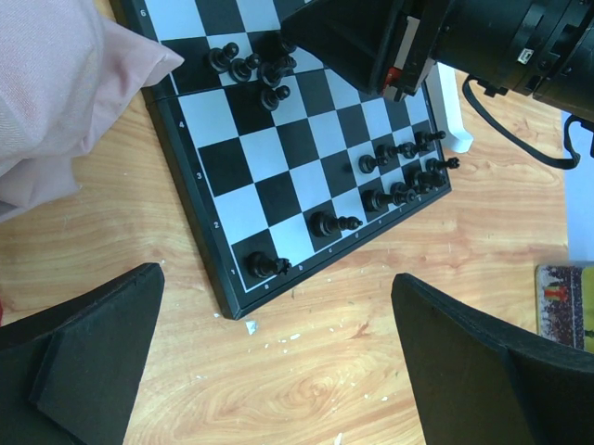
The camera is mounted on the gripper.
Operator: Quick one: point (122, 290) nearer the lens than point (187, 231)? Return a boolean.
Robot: true
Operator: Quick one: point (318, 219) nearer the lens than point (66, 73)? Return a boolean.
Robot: false
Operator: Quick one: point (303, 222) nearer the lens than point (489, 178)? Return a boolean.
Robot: true
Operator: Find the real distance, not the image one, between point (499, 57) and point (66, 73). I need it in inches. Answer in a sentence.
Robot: Between point (499, 57) and point (66, 73), the distance is 7.5 inches.
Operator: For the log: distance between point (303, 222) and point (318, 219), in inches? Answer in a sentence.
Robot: Going straight from point (303, 222) to point (318, 219) covers 0.5 inches.
